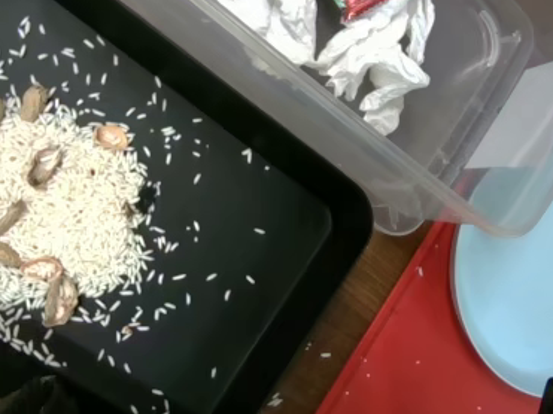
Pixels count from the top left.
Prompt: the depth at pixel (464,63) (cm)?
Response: Approximately 33 cm.

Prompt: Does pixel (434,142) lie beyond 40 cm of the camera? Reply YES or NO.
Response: NO

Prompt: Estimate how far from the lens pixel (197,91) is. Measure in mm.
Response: The camera is 277 mm from pixel (197,91).

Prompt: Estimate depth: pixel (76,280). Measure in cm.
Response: Somewhere near 27 cm.

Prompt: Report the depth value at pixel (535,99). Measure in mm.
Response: It's about 275 mm away.

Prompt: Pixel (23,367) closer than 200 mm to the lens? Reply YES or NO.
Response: NO

